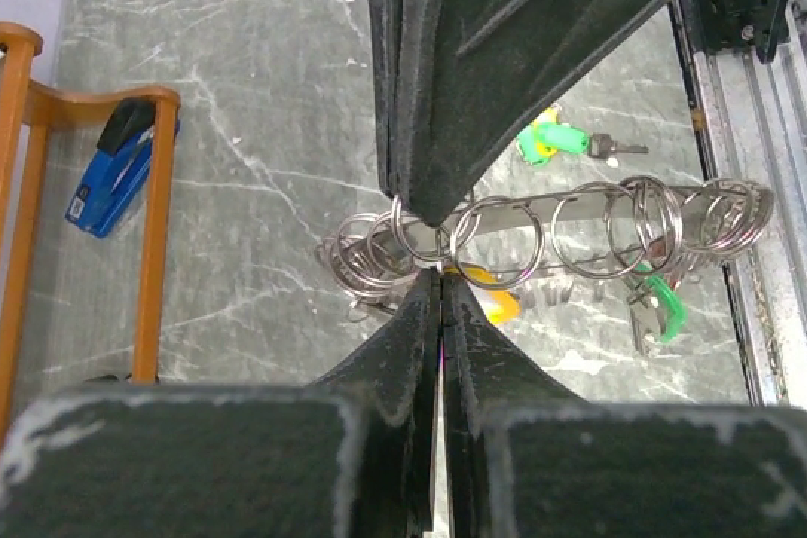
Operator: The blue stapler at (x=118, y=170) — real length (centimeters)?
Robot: 15.0 cm
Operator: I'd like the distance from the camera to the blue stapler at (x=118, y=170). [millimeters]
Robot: 600 mm
